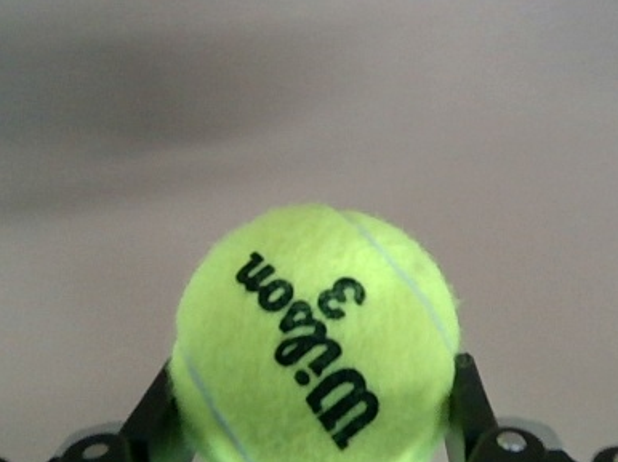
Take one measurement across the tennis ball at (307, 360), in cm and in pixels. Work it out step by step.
Physical size: about 5.8 cm
Edge pixels: (175, 342), (450, 381)
Size in the image = sqrt((450 - 175)^2 + (381 - 342)^2) = 278 px
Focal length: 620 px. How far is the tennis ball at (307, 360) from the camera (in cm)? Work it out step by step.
Distance = focal length * physical size / size in the image = 620 * 5.8 / 278 = 12.9 cm
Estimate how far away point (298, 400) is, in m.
0.12
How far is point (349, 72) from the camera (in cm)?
34.7
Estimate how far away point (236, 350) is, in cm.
12.0
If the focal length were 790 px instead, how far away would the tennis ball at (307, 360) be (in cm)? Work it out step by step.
Distance = focal length * physical size / size in the image = 790 * 5.8 / 278 = 16.5 cm
